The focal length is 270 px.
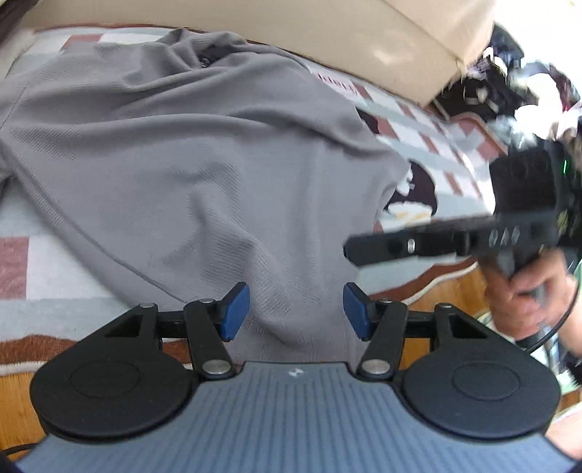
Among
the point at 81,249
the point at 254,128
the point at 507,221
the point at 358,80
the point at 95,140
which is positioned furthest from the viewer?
the point at 358,80

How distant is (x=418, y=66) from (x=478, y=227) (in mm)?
699

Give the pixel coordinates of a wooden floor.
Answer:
(447, 291)

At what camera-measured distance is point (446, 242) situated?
0.447ft

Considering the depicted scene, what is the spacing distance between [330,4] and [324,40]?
92mm

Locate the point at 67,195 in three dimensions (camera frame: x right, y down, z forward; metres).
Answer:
(-0.193, -0.034, 0.168)

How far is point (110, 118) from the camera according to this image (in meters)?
0.22

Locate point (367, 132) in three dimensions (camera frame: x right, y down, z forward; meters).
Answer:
(0.121, -0.176, 0.435)

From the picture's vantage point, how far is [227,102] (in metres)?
0.30

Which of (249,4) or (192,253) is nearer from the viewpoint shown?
(192,253)

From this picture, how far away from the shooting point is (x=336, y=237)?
0.29m

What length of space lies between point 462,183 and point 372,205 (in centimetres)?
46.1

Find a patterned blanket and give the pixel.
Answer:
(44,269)

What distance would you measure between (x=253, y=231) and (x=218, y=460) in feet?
0.71

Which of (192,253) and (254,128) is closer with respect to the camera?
(192,253)

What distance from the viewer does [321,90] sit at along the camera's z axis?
0.40 m

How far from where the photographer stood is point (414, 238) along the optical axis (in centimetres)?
14.4

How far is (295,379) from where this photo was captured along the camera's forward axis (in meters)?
0.06

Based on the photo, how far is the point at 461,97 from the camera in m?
0.83

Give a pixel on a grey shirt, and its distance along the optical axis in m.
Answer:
(204, 175), 0.245 m

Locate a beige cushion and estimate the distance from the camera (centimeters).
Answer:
(364, 40), 50.1 centimeters
